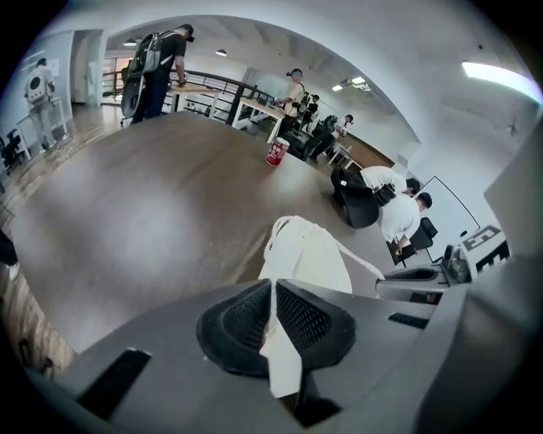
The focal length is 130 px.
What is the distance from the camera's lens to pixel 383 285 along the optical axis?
0.129m

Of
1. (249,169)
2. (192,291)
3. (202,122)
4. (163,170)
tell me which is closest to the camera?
(192,291)

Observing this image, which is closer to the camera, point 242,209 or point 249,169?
point 242,209

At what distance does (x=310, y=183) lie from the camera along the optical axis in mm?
480

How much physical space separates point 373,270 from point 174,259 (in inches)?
19.85

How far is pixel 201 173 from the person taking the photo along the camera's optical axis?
0.265 m

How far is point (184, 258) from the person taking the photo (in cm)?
15.4

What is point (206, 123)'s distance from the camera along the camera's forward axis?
0.451 metres

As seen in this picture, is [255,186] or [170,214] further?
[255,186]

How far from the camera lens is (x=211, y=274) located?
159mm

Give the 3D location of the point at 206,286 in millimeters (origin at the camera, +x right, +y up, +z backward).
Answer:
(-88, -93, -147)

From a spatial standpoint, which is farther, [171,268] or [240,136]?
[240,136]

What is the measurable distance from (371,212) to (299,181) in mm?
315

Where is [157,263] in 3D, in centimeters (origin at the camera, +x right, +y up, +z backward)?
(-15.5, -6.3, -13.2)

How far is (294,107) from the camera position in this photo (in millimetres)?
1919

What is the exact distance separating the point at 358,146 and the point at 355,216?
4.886 meters

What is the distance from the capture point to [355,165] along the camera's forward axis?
354.0cm

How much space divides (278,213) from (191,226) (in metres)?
0.183

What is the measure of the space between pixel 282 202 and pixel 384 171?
1646 millimetres

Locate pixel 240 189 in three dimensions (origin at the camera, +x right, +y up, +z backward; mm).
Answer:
(-75, 63, -288)

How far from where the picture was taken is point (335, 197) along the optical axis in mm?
497

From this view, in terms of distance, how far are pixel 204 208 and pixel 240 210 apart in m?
0.070

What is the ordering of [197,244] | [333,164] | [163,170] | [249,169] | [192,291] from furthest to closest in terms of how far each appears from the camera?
[333,164] > [249,169] > [163,170] > [197,244] > [192,291]
